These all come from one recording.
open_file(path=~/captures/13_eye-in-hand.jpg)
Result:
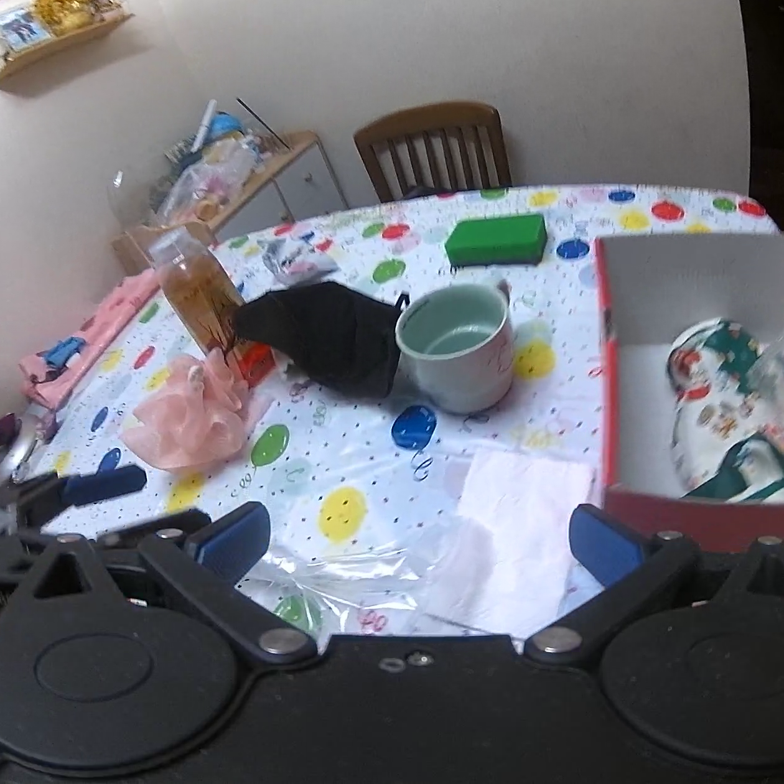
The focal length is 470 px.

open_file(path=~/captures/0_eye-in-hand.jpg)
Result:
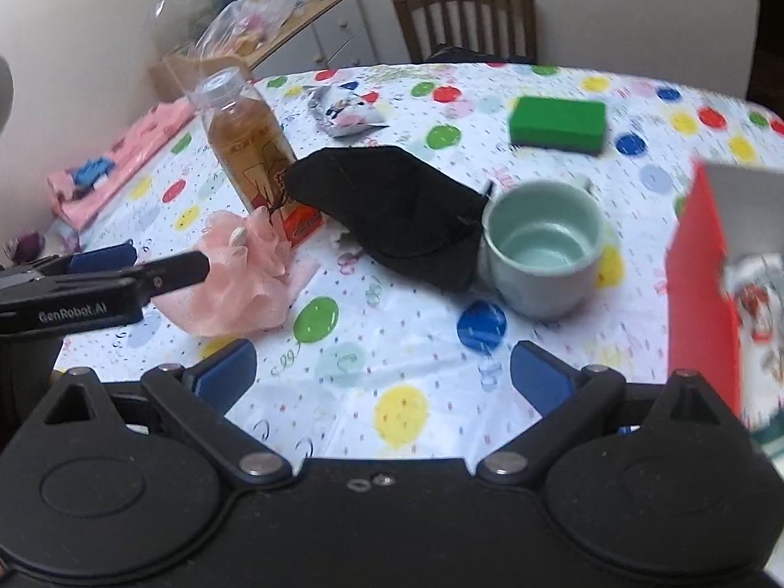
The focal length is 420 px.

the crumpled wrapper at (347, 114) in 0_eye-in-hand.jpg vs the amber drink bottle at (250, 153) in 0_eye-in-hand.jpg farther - the crumpled wrapper
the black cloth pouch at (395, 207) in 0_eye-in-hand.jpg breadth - 90 millimetres
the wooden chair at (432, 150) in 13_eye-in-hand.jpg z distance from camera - 1159 millimetres
